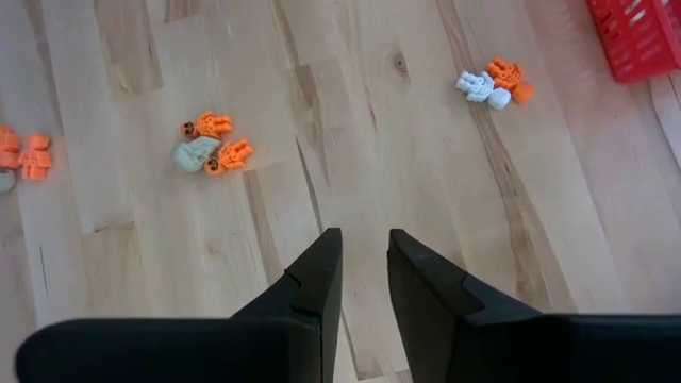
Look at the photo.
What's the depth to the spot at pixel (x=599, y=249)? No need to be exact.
22 cm
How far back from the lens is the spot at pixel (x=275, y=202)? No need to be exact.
24 cm
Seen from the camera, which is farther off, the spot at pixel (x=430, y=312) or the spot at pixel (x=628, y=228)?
The spot at pixel (x=628, y=228)
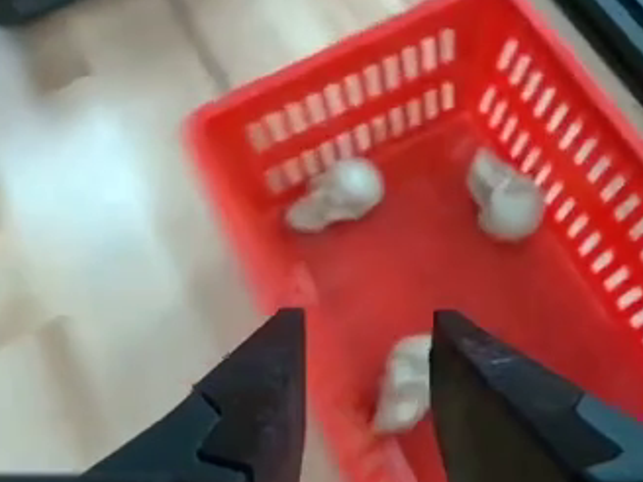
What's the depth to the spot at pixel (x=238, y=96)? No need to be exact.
19 cm
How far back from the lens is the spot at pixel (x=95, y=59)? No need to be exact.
27 cm
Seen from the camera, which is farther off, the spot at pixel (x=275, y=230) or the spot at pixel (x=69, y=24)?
The spot at pixel (x=69, y=24)
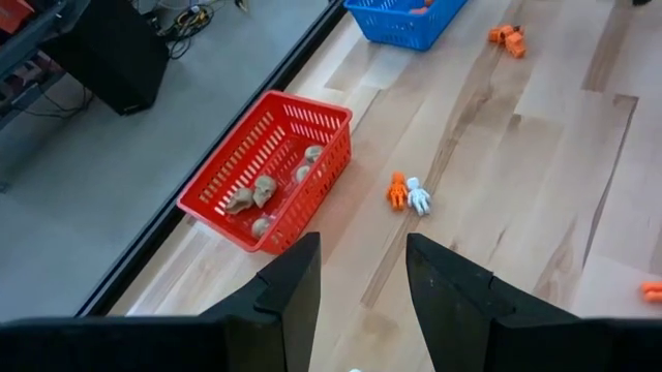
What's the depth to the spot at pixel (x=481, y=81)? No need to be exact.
35 cm
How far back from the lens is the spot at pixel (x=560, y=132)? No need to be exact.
29 cm
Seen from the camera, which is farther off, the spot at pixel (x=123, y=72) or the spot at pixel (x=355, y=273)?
The spot at pixel (x=123, y=72)
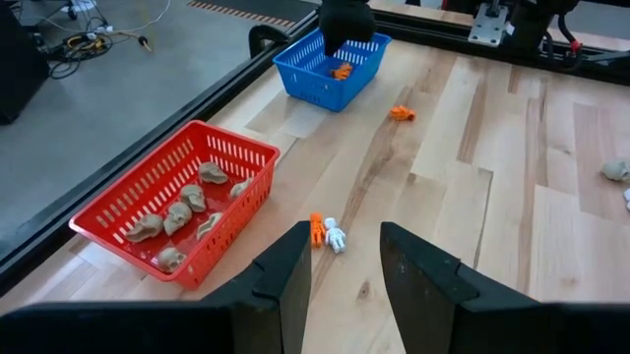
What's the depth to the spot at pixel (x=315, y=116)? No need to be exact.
44 cm
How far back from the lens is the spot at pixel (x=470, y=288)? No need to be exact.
6 cm
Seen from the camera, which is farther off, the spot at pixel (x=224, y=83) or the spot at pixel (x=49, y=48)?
The spot at pixel (x=49, y=48)
